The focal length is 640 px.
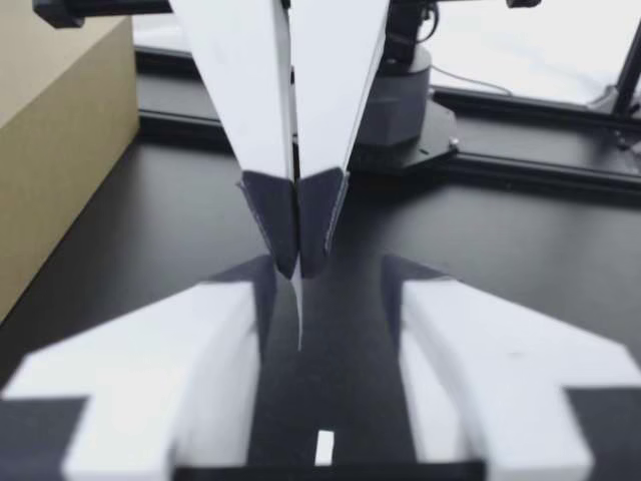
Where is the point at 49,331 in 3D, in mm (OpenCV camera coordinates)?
(-191, 62, 419)

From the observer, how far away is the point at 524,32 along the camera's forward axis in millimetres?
965

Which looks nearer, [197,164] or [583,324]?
[583,324]

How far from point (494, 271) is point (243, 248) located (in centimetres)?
20.3

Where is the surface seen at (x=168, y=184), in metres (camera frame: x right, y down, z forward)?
(-0.153, -0.047, 0.571)

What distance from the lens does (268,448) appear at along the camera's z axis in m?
0.366

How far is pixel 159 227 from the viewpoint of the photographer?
1.704ft

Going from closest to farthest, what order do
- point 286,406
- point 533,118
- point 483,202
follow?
point 286,406
point 483,202
point 533,118

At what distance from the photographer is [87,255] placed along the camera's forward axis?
484 millimetres

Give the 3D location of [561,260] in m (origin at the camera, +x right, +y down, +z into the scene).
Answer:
(0.187, 0.019, 0.540)

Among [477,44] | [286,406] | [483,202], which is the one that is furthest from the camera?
[477,44]

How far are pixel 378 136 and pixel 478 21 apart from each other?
485mm

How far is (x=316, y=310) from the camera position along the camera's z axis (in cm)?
46.1

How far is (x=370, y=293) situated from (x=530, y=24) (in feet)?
2.226

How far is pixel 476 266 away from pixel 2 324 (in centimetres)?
35.0

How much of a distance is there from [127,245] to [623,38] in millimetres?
697

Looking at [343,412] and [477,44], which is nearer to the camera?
[343,412]

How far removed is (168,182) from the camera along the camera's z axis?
57.3 centimetres

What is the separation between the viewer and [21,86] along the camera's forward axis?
1.405 ft

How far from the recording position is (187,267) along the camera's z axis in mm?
485

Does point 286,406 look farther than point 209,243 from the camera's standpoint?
No

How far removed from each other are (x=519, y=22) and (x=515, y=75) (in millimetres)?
198

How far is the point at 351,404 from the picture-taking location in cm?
39.7
